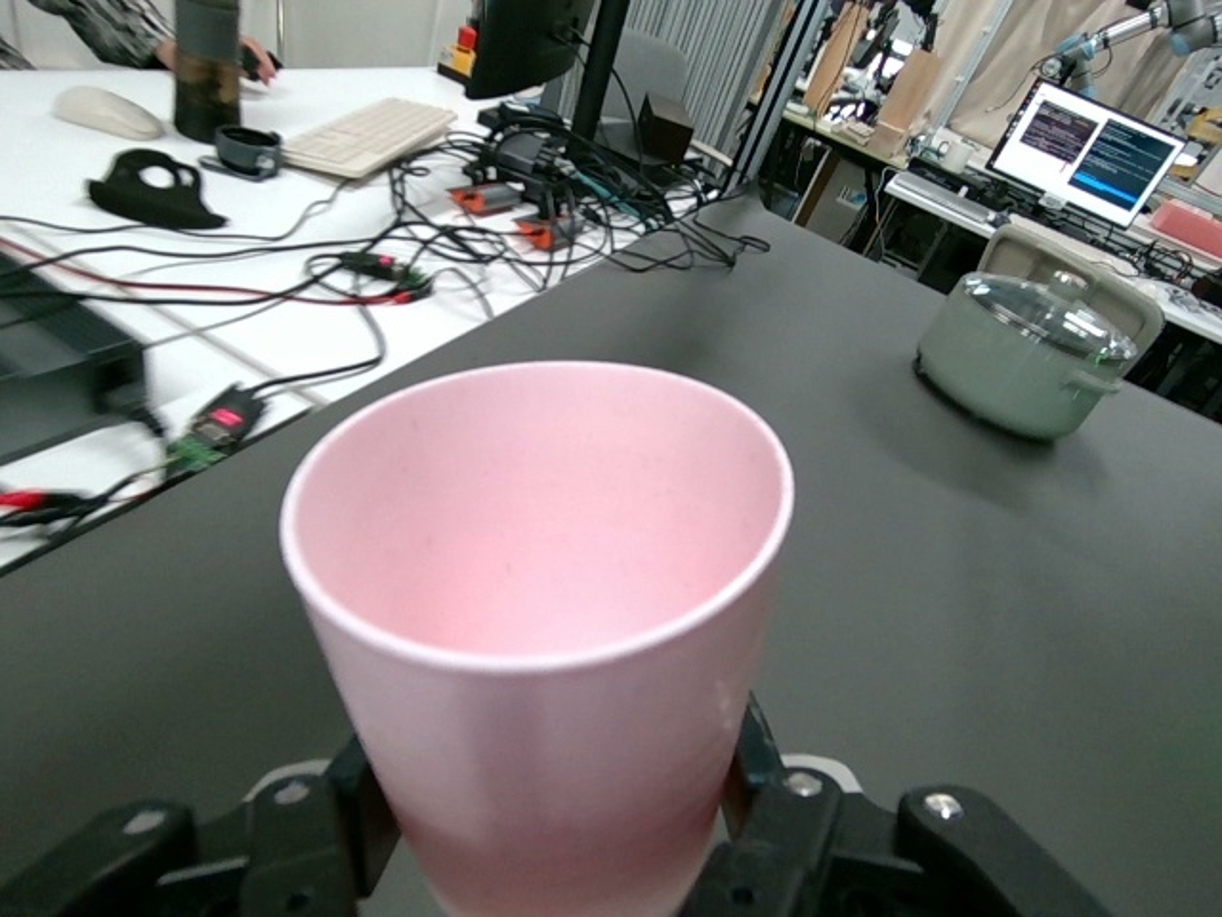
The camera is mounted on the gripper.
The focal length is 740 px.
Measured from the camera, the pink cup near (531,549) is 15 centimetres away.
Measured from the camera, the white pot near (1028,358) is 92 centimetres away.
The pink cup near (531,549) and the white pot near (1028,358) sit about 95 centimetres from each other.
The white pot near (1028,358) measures 23 centimetres across.
